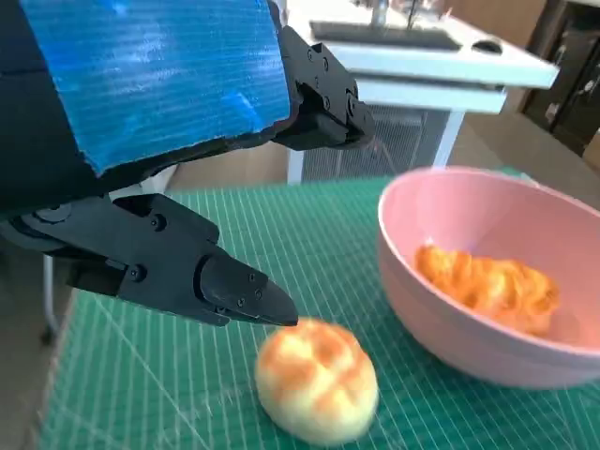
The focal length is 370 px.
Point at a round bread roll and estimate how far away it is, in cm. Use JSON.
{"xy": [317, 379], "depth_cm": 21.0}
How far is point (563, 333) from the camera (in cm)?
27.4
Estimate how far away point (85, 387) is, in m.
0.238
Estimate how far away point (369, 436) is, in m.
0.229
